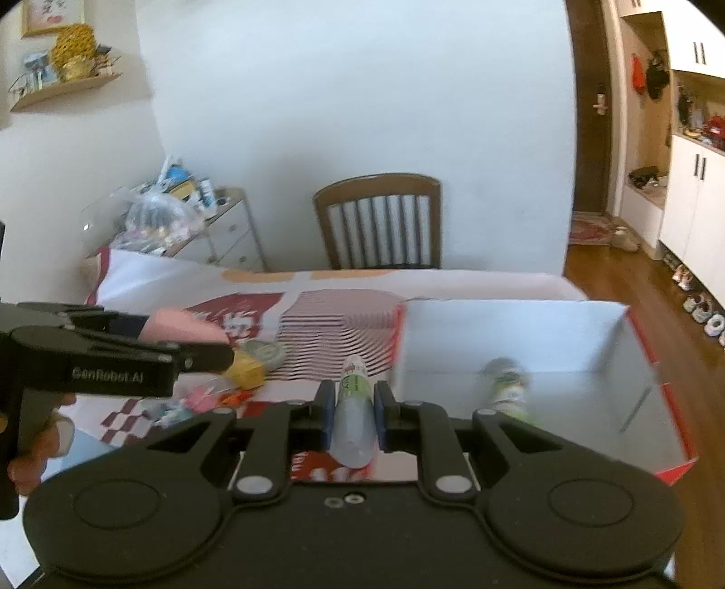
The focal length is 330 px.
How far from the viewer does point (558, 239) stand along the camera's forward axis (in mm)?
1152

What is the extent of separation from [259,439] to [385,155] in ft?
3.86

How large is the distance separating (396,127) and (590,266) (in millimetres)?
1697

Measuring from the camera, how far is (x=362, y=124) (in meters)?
1.04

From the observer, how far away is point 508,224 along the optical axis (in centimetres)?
116.2

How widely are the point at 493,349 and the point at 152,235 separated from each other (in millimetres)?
958

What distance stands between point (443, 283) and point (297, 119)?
0.88m

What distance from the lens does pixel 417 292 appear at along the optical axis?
565mm

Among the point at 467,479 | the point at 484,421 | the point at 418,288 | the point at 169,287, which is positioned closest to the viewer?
the point at 467,479

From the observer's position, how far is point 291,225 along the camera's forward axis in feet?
4.35

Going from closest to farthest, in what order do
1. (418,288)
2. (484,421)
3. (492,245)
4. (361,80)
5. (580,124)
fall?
1. (484,421)
2. (418,288)
3. (361,80)
4. (492,245)
5. (580,124)

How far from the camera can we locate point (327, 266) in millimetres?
1405

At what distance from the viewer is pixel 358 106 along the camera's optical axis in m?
1.00

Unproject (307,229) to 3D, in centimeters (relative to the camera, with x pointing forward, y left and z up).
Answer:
(132.3, 19.1, 32.3)

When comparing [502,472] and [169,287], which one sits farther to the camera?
[169,287]

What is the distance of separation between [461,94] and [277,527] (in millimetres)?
1202

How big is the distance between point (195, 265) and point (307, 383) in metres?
0.56

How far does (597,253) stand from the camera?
1972 mm

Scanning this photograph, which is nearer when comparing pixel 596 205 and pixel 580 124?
pixel 580 124

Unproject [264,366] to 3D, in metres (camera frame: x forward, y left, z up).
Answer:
(0.455, 0.126, -0.078)

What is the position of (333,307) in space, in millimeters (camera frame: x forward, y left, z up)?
(553, 35, 4)

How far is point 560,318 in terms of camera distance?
334mm

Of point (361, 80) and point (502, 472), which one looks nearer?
point (502, 472)
